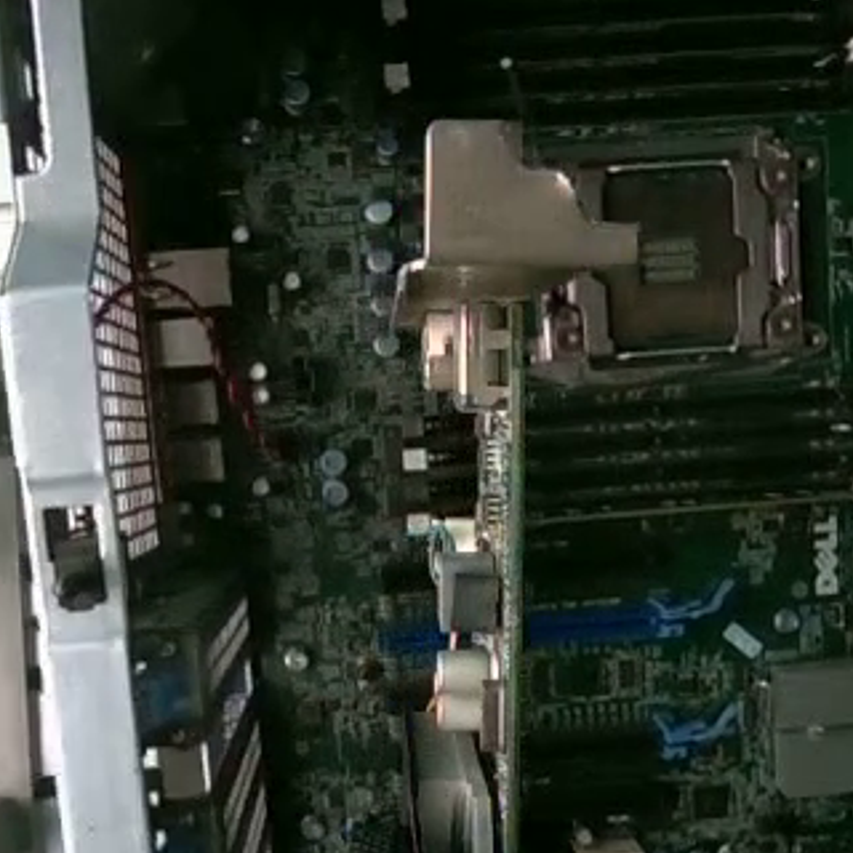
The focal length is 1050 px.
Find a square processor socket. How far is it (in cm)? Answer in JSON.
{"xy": [713, 286], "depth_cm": 33.6}
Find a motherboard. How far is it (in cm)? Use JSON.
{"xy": [795, 459], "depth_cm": 34.3}
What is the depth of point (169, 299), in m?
0.308
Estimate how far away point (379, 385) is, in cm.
34.2
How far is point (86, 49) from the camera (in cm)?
20.1
